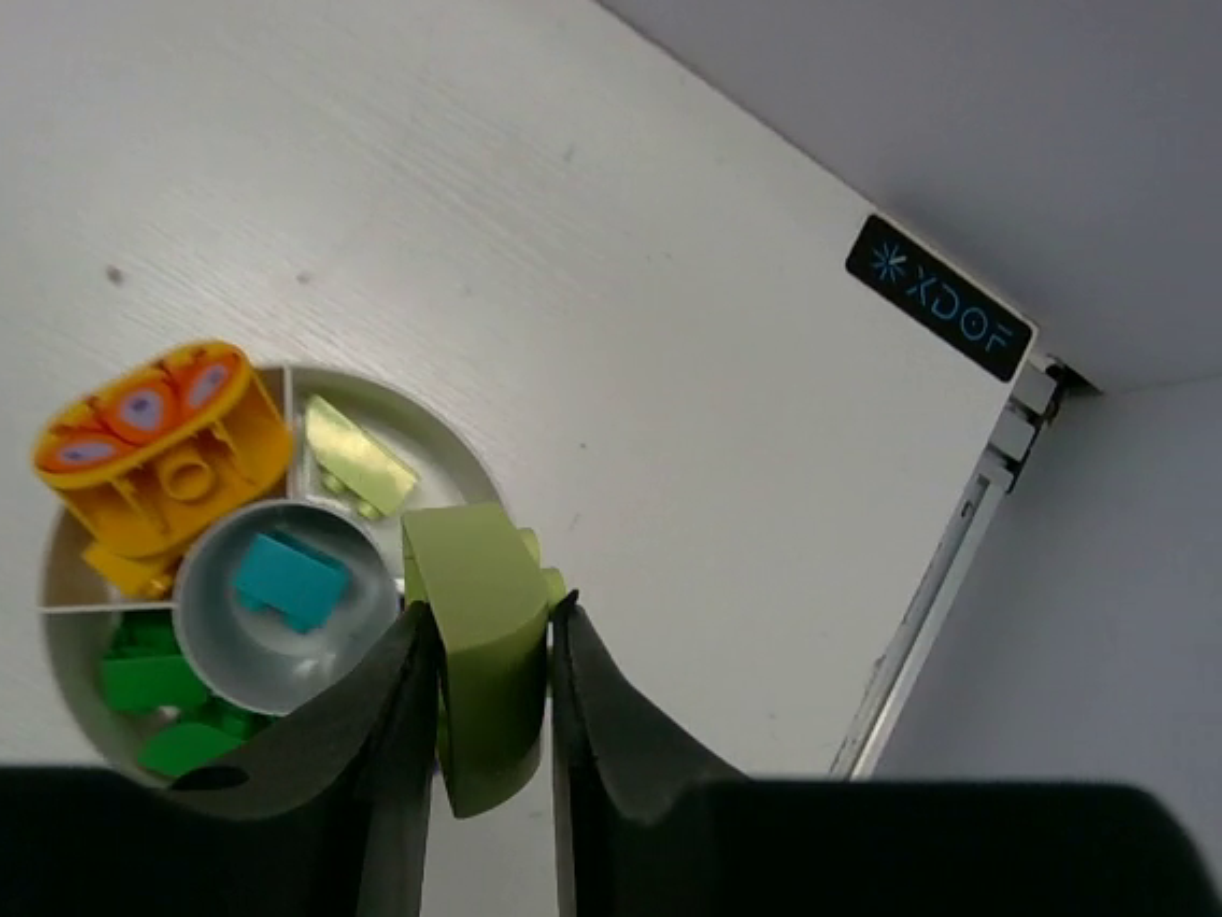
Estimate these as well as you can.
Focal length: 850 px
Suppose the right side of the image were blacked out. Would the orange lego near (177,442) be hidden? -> no
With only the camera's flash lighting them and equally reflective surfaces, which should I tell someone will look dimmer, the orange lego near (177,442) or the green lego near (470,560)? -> the orange lego
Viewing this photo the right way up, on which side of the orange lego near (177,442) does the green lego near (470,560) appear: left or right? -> right
